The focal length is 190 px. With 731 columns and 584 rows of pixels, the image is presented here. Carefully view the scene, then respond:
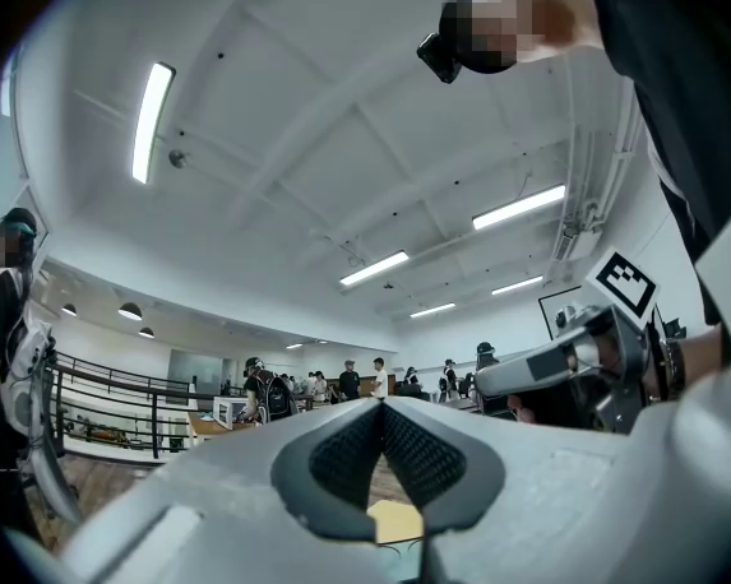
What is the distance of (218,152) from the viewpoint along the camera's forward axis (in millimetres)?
1687

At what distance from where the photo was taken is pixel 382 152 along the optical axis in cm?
194.6

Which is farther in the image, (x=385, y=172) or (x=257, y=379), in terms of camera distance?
(x=385, y=172)

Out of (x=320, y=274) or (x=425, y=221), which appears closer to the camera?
(x=425, y=221)

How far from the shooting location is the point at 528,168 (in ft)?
5.91

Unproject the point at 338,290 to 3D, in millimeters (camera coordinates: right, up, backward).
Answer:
(-609, 44, -4345)

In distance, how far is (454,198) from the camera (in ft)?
7.82

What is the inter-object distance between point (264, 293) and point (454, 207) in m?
3.25

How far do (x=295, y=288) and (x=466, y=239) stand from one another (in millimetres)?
3120

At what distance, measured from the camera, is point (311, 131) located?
1.68 m

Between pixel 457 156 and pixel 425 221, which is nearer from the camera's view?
pixel 457 156

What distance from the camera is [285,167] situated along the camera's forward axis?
1998mm

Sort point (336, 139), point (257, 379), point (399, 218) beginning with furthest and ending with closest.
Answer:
point (399, 218) → point (336, 139) → point (257, 379)

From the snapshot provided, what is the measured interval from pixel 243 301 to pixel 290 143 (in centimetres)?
223.4

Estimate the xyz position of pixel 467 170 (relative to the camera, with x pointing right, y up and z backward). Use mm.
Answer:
(1217, 1492, -1941)

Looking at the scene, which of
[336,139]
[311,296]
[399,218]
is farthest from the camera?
[311,296]

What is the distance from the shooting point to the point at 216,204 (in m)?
2.27

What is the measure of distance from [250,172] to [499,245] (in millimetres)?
4068

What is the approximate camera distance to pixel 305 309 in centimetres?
354.0

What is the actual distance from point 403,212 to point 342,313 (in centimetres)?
253.2

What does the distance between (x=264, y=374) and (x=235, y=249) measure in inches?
88.47

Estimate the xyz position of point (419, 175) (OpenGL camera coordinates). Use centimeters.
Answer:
(65.5, 146.4, -214.5)

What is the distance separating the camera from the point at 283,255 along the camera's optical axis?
3392mm
